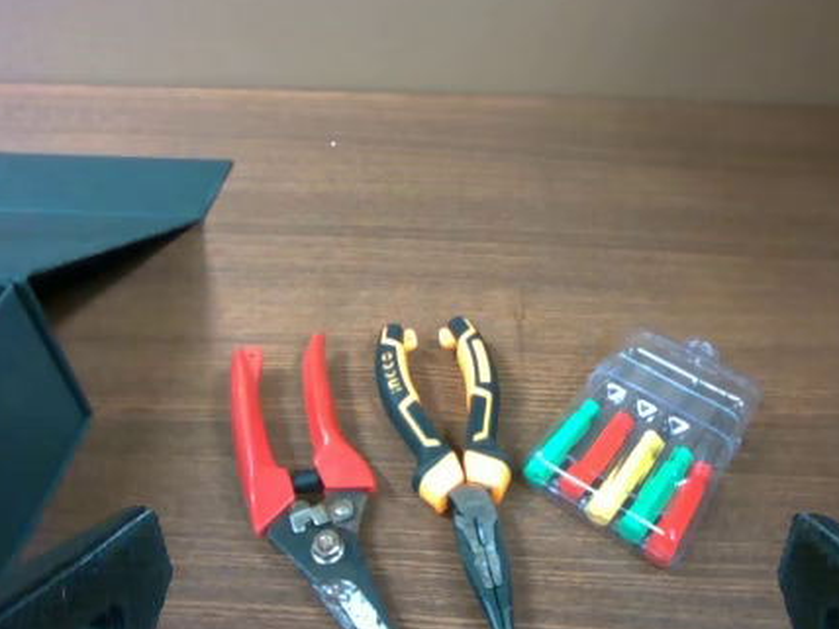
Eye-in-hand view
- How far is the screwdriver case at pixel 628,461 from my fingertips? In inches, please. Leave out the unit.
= 7.8
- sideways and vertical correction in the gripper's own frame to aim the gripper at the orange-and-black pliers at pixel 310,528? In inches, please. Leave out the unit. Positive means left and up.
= 2.5, -4.2
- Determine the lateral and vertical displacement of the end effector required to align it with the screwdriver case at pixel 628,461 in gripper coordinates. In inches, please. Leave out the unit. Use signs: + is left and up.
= -2.6, -4.1
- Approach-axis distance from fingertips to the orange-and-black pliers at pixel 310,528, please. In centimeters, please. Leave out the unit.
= 11.4
